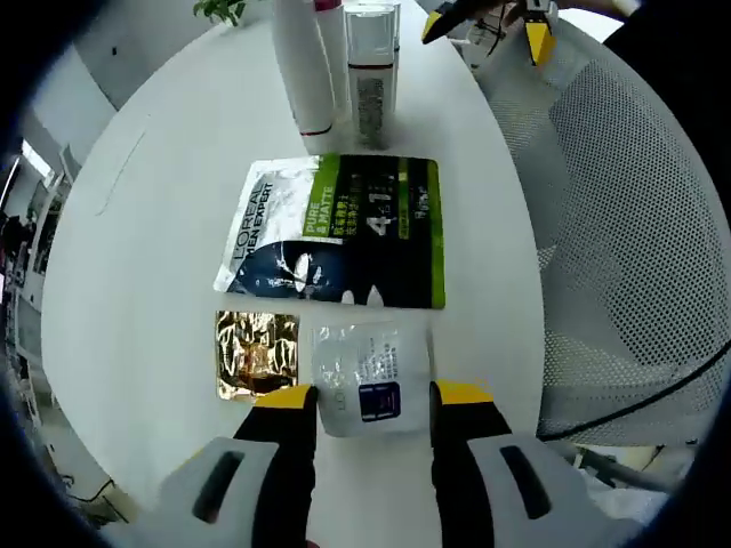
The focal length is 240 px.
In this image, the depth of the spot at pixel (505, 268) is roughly 15.6 cm.
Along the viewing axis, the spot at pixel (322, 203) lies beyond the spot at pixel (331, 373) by 4.6 cm.
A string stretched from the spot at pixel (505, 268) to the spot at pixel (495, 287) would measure 1.7 cm.
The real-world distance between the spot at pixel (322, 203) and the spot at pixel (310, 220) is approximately 1.6 cm.
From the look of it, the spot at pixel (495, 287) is 15.3 cm from the camera.
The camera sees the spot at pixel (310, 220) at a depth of 16.2 cm.
